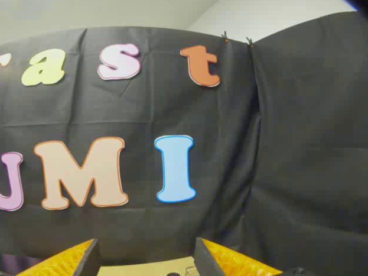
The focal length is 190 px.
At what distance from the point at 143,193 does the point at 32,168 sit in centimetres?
48.4

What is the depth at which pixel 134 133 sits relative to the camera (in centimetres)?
75.9

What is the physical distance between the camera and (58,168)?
629mm

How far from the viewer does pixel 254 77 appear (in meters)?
0.984

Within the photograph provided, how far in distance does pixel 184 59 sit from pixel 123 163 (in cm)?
63.5

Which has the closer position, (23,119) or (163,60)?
(23,119)

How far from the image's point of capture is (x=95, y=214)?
658 millimetres

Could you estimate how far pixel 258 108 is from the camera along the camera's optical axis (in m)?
0.967

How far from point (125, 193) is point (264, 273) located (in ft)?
2.347

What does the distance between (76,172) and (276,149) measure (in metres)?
0.865

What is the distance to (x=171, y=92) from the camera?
83.7cm

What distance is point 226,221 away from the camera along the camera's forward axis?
2.903 ft

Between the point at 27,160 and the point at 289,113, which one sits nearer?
the point at 27,160

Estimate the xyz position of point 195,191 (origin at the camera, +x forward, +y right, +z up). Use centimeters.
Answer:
(81.4, 5.6, -26.2)

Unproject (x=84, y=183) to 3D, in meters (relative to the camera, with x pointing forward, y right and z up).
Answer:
(0.657, -0.384, -0.196)

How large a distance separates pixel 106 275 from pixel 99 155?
0.587 metres

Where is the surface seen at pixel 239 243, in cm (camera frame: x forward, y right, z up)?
(89.7, 33.6, -64.8)

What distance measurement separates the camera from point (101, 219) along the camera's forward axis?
66.3cm

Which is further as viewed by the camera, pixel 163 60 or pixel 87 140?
pixel 163 60

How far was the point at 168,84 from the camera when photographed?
0.838 metres

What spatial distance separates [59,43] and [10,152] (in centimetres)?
64.3
